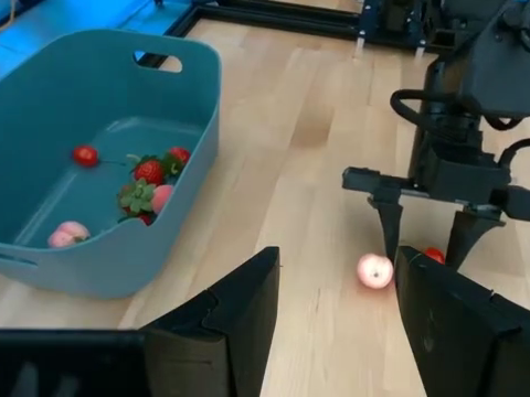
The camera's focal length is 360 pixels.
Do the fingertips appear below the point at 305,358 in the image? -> no
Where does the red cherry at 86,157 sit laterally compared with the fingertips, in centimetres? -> 26.6cm left
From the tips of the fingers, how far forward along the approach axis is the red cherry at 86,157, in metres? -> 0.307m
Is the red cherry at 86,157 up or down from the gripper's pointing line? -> down
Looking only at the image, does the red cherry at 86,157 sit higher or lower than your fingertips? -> higher
